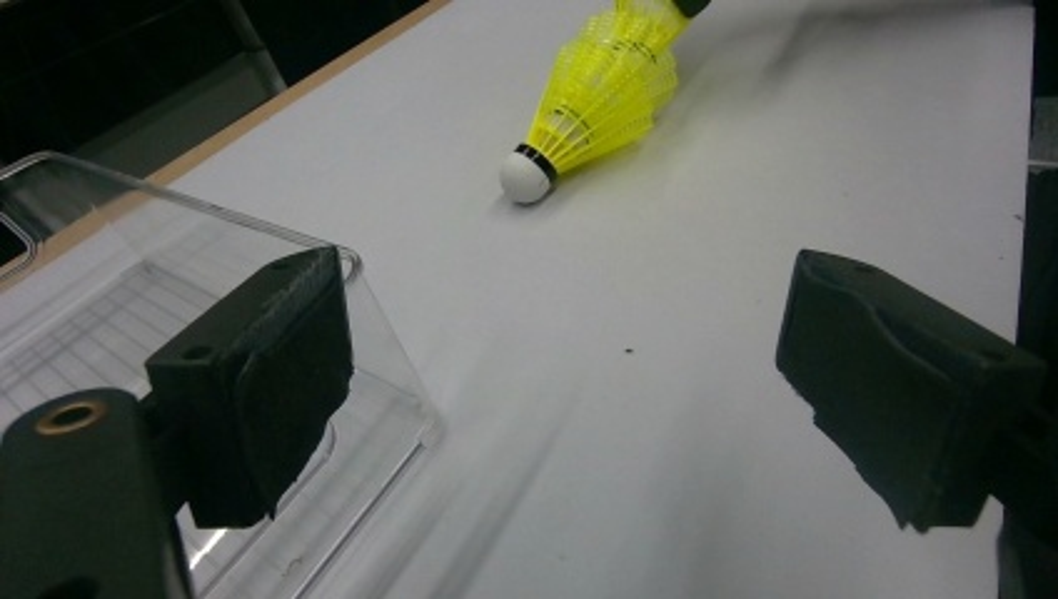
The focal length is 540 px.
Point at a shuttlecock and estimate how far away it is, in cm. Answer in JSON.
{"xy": [612, 83], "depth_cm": 27.7}
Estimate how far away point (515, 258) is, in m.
0.258
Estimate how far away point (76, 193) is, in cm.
28.4
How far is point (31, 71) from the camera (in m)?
1.381
